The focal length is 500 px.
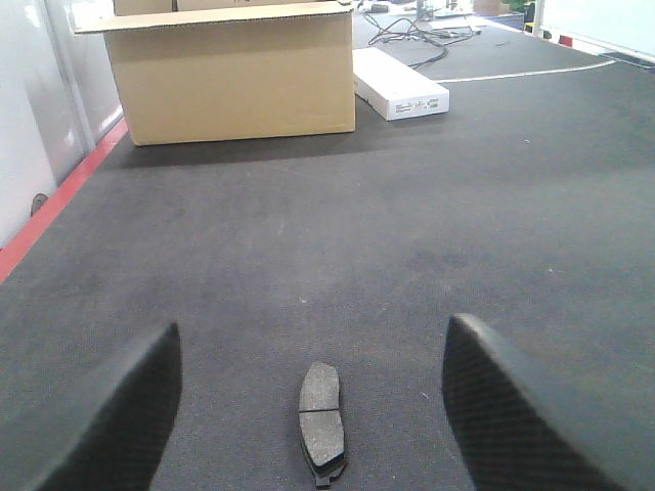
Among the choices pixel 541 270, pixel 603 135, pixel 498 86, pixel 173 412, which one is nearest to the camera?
pixel 173 412

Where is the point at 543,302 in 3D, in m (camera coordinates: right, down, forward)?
(0.229, 0.079, 0.511)

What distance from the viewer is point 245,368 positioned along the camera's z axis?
460 mm

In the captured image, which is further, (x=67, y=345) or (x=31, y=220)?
(x=31, y=220)

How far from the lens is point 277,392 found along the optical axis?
0.43 metres

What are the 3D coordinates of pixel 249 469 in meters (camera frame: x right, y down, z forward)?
(-0.049, 0.180, 0.372)

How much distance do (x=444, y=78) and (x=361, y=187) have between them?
0.71 metres

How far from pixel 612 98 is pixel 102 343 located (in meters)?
1.10

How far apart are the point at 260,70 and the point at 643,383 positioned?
0.77 metres

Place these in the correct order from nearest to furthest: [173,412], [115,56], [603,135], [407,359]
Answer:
[173,412], [407,359], [115,56], [603,135]

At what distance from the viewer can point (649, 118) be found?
38.18 inches

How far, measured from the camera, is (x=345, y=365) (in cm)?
45.4

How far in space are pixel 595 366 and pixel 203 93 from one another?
2.609 feet

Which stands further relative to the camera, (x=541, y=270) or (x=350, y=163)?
(x=350, y=163)

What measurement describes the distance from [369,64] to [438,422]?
3.538ft

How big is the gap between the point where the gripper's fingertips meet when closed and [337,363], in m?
0.35

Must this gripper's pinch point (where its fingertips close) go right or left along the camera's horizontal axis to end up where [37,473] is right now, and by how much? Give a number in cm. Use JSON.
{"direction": "left", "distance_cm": 2.7}

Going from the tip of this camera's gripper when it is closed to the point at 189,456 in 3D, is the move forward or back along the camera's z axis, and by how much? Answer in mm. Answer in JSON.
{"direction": "forward", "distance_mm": 265}

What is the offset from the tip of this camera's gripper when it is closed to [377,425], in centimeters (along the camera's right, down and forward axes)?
(4.8, 12.8, 27.7)

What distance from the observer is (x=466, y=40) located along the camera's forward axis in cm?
179.1

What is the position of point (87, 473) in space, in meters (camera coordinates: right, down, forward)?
(-0.033, 0.036, 0.074)

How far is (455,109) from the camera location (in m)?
1.10

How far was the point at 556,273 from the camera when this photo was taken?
0.55m

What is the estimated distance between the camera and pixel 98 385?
0.09m

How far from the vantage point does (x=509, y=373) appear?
93 millimetres

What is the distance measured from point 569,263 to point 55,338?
1.781 ft

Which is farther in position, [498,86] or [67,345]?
[498,86]
